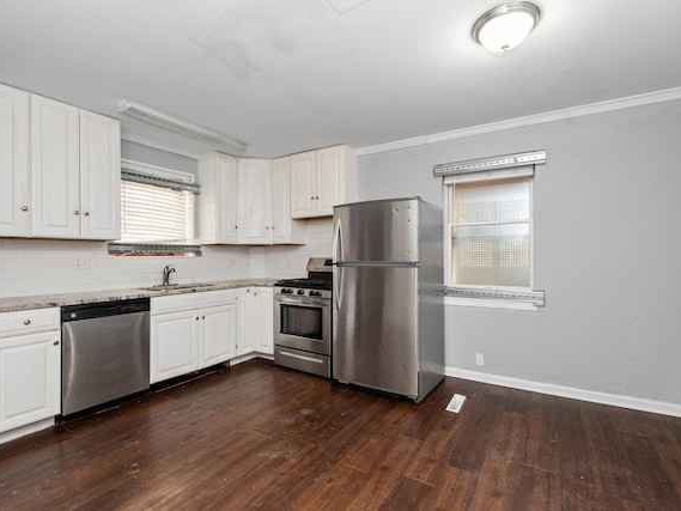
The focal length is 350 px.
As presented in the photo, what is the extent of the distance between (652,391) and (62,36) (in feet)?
15.2

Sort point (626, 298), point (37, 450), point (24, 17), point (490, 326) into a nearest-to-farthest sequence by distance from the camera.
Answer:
point (24, 17) < point (37, 450) < point (626, 298) < point (490, 326)

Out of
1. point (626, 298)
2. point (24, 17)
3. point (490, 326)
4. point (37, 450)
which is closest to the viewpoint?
point (24, 17)

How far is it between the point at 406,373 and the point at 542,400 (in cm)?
117

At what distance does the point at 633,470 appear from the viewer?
6.45 feet

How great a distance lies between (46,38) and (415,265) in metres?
2.80

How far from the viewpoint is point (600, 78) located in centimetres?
240

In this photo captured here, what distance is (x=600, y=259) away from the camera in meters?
2.84

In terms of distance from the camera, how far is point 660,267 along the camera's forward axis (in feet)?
8.71

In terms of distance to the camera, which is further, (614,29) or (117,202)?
(117,202)

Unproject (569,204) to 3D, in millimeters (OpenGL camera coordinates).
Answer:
(1957, 441, -2956)

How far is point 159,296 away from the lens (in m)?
3.09

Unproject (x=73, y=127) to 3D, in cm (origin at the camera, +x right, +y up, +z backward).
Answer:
(-215, 103, -279)

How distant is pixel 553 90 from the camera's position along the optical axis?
2.58 metres

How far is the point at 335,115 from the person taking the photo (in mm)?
3023

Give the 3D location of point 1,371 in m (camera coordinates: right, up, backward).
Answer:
(-2.17, -0.74, -2.21)

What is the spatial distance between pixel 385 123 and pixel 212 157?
2044mm

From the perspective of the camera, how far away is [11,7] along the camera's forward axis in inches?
67.2

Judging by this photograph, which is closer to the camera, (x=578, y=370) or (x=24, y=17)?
(x=24, y=17)

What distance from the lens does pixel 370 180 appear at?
394 centimetres

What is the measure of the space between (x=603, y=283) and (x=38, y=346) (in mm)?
4258

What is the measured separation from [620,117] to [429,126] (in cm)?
150
